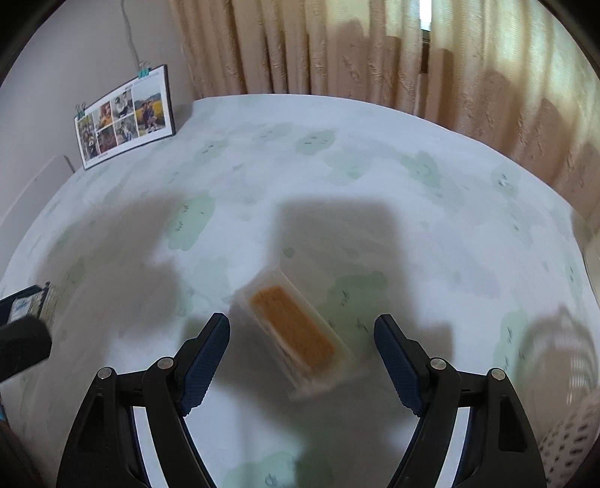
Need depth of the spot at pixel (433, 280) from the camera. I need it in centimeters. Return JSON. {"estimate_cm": 13.2}
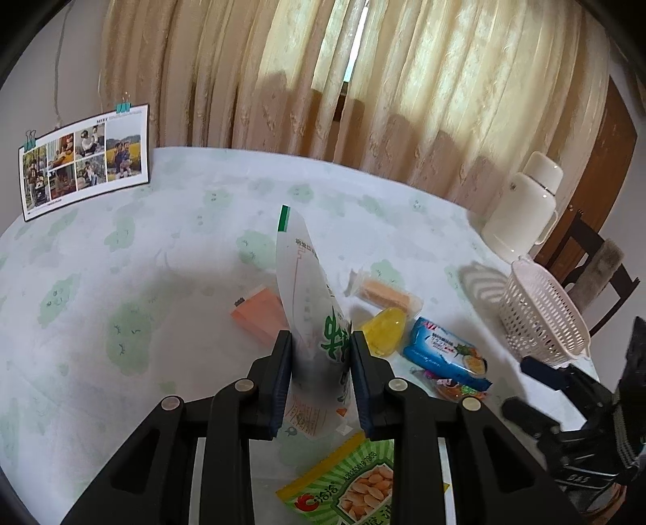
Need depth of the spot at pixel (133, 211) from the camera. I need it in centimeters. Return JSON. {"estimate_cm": 26.9}
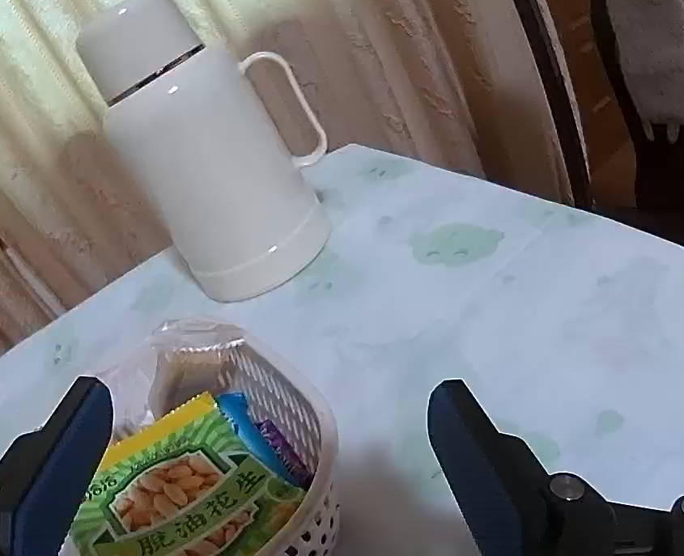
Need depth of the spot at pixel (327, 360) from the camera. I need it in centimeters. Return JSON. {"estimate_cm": 29.8}
